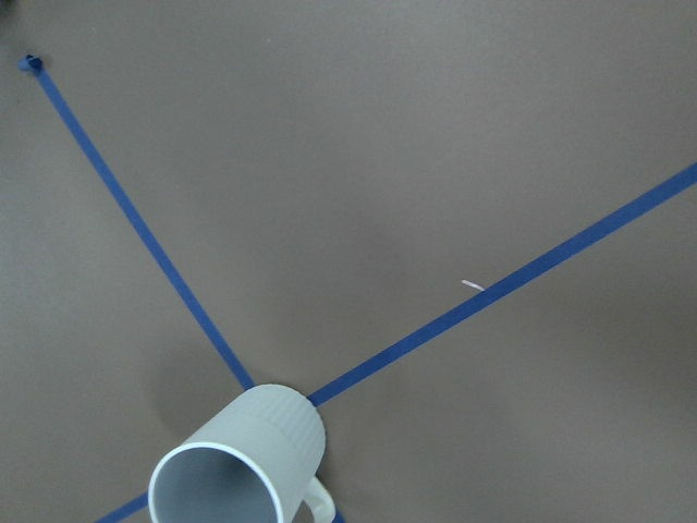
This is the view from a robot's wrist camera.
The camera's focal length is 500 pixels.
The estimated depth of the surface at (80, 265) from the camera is 15.4 in.
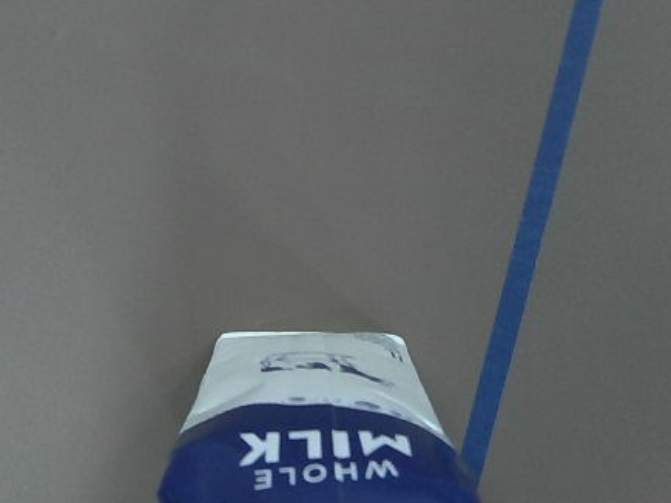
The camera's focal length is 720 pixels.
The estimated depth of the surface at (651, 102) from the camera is 11.0 in.
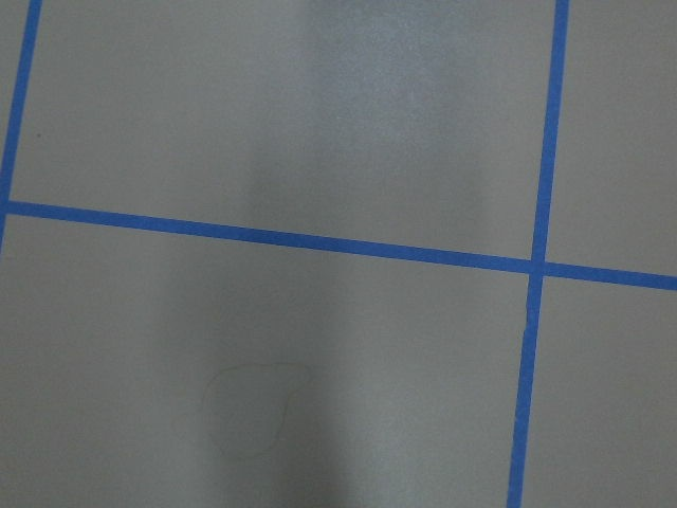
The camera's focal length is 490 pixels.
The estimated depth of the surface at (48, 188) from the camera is 14.4 in.
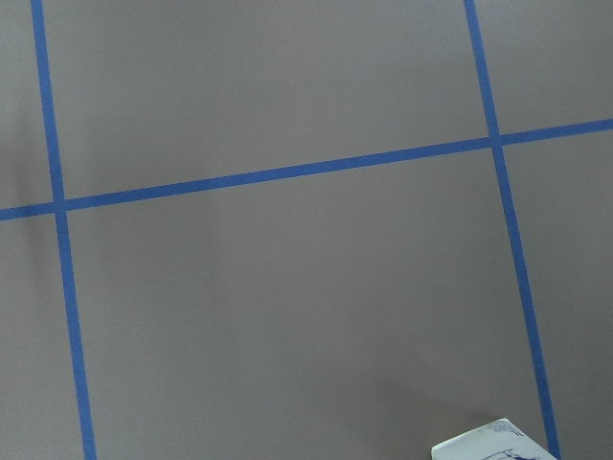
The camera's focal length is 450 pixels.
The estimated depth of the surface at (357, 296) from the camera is 15.7 in.
